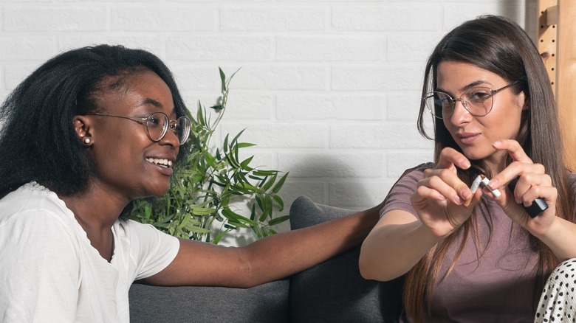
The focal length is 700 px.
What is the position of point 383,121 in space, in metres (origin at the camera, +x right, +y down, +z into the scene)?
(0.35, -0.15, 2.54)

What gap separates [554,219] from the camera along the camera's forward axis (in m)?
1.43

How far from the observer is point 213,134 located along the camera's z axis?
8.37 feet

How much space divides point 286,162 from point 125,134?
1095 mm

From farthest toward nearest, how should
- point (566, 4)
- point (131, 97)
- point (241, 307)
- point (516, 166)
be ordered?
point (566, 4) → point (241, 307) → point (131, 97) → point (516, 166)

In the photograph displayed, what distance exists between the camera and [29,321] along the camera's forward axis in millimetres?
1261

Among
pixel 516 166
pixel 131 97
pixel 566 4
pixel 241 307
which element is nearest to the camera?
pixel 516 166

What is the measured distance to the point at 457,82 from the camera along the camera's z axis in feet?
5.47

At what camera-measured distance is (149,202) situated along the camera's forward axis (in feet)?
7.10

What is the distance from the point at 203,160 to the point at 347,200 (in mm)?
555

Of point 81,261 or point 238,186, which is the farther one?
point 238,186

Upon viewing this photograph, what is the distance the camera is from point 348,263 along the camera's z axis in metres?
1.92

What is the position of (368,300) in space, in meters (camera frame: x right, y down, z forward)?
(0.22, 0.37, 1.89)

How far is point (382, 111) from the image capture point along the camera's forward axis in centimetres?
254

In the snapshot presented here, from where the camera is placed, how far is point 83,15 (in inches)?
99.6

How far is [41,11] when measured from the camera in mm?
2539

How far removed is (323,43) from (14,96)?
1244 mm

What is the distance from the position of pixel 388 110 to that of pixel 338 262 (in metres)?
0.80

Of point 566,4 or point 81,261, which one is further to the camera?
point 566,4

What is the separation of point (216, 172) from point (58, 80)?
43.1 inches

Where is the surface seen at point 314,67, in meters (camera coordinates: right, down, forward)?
(0.09, -0.34, 2.53)

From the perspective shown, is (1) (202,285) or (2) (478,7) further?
(2) (478,7)

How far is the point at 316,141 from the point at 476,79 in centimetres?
97
